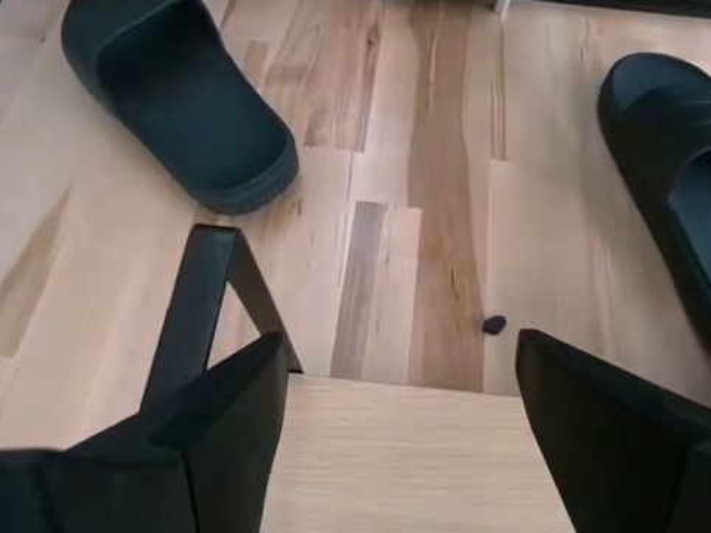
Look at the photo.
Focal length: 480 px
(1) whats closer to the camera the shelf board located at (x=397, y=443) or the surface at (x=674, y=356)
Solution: The closer one is the shelf board located at (x=397, y=443).
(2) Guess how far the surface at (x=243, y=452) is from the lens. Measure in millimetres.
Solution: I'd estimate 77 millimetres.
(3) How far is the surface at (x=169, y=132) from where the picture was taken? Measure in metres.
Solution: That's 0.314 metres.
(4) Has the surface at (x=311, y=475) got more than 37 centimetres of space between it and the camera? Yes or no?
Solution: No.
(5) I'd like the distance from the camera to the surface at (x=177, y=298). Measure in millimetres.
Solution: It's 101 millimetres away.
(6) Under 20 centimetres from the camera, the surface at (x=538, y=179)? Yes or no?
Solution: No.
